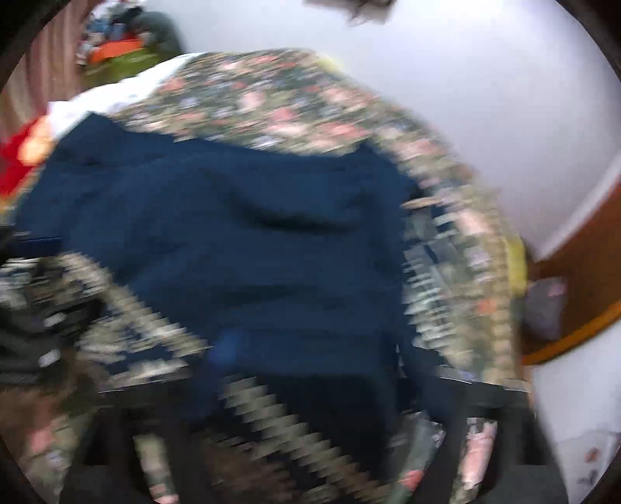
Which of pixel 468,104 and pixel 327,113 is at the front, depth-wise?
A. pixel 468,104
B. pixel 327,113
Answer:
B. pixel 327,113
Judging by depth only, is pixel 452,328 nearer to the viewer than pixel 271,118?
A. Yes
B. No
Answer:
A. Yes
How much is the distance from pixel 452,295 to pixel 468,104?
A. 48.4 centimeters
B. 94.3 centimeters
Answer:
B. 94.3 centimeters
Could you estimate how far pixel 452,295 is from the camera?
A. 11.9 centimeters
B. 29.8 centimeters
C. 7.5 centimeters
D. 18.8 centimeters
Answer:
D. 18.8 centimeters
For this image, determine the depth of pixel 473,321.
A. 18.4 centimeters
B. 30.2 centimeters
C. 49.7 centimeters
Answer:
A. 18.4 centimeters
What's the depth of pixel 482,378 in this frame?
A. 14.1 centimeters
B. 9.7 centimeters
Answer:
A. 14.1 centimeters
